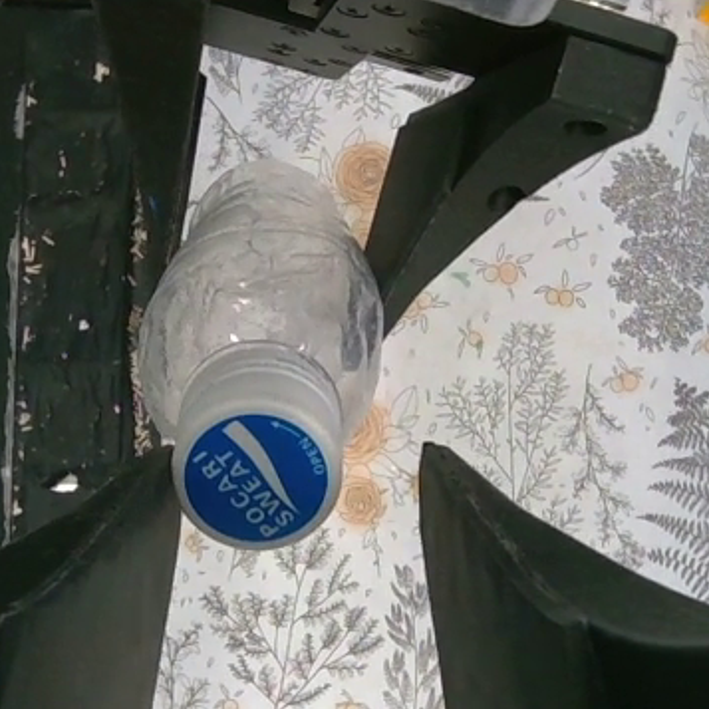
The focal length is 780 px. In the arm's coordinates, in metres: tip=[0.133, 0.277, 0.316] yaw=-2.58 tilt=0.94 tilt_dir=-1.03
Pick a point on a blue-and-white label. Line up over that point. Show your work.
Blue-and-white label: at (257, 475)
Where the gripper would land: (301, 460)
Gap right in the picture: about -0.008 m
Gap up in the picture: about -0.002 m
Picture right, in the arm's axes = (cos(yaw), sin(yaw)) = (cos(-2.58), sin(-2.58)) = (-0.846, -0.533)
Picture up, in the arm's axes = (-sin(yaw), cos(yaw)) = (0.533, -0.846)
Move = gap right * picture right + gap up * picture up = -0.008 * (-0.846, -0.533) + (-0.002) * (0.533, -0.846) = (0.006, 0.006) m
Target = tip + move = (0.133, 0.277) + (0.006, 0.006) = (0.139, 0.283) m
Distance to move = sqrt(0.006^2 + 0.006^2) = 0.008 m
Lined up already (within 0.02 m)? 0.008 < 0.02, so yes
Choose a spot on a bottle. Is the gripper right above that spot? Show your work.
Bottle: at (261, 330)
Where the gripper would land: (301, 460)
Gap right in the picture: about -0.009 m
Gap up in the picture: about 0.027 m
Picture right, in the arm's axes = (cos(yaw), sin(yaw)) = (cos(-2.58), sin(-2.58)) = (-0.846, -0.533)
Picture up, in the arm's axes = (-sin(yaw), cos(yaw)) = (0.533, -0.846)
Move = gap right * picture right + gap up * picture up = -0.009 * (-0.846, -0.533) + 0.027 * (0.533, -0.846) = (0.022, -0.018) m
Target = tip + move = (0.133, 0.277) + (0.022, -0.018) = (0.155, 0.259) m
Distance to move = sqrt(0.022^2 + (-0.018)^2) = 0.028 m
Lined up (within 0.02 m)? 0.028 >= 0.02, so no
